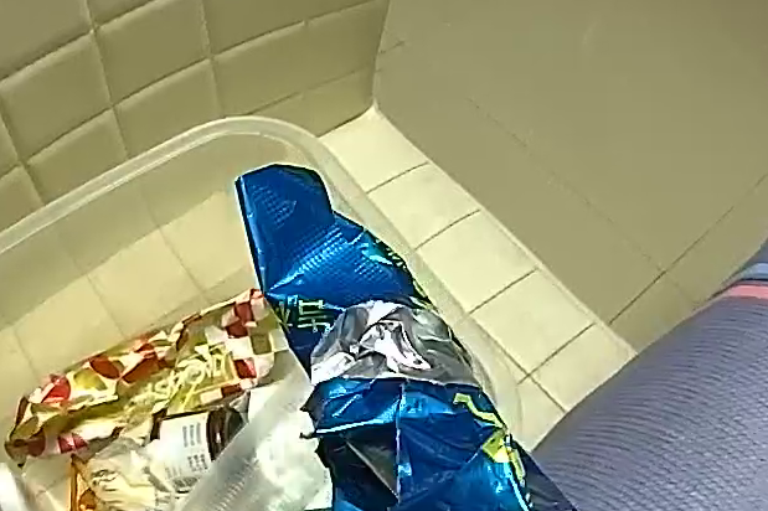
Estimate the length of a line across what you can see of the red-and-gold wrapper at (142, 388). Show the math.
Actual size ≈ 4.8 cm
Edge pixels: (122, 344), (159, 423)
Size in the image = √((159 − 122)² + (423 − 344)²) = 87 px
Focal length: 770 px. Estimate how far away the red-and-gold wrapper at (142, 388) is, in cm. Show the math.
Distance from the camera = focal length × actual size / size in the image = 770 × 4.8 / 87 = 42.5 cm
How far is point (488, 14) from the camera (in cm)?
129.9
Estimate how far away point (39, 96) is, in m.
0.35
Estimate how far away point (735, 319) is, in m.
0.19
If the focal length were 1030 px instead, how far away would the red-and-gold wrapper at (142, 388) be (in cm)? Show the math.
Distance from the camera = focal length × actual size / size in the image = 1030 × 4.8 / 87 = 56.8 cm
